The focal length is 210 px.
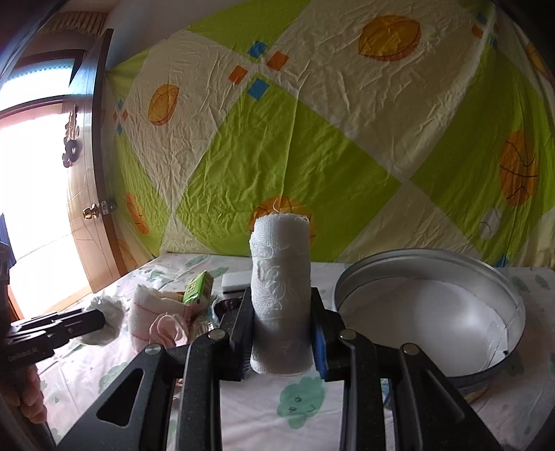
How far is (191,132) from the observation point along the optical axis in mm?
433

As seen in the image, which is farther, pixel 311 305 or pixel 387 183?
pixel 387 183

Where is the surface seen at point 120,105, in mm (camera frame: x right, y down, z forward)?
(-581, -487, 496)

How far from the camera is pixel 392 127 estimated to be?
29.4 centimetres

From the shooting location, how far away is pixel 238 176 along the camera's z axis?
1.407 ft

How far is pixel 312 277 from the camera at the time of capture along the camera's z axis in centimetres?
41.7

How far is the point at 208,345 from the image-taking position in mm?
70

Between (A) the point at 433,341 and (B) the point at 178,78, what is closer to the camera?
(A) the point at 433,341

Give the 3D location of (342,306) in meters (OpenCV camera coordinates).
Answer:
(0.092, 0.099, 0.292)

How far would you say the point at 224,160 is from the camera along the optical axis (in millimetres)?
427

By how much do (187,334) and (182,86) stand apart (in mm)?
547

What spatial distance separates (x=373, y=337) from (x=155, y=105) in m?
0.727

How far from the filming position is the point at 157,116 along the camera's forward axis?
453 millimetres

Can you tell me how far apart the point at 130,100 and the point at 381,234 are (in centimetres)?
85.1

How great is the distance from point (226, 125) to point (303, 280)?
1.363 ft

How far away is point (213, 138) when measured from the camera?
41.8 centimetres

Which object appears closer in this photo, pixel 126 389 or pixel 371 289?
pixel 126 389
